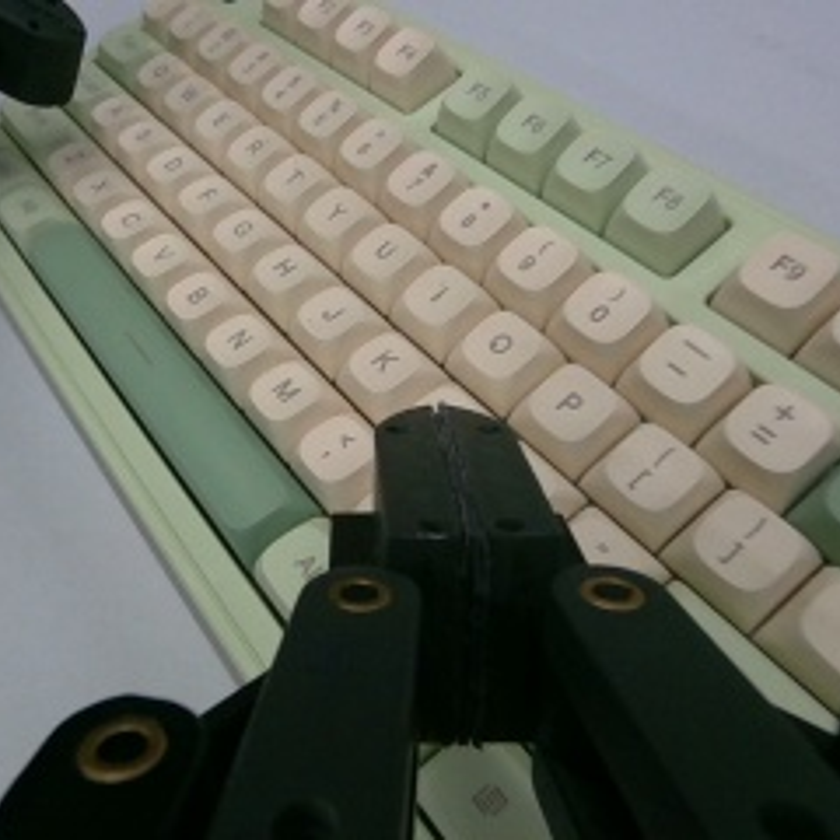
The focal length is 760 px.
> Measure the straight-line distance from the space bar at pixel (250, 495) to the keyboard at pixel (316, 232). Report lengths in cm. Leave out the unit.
6.8
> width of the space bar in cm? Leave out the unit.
1.7
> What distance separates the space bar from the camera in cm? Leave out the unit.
14.4
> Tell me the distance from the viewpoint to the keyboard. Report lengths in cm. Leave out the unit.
17.7
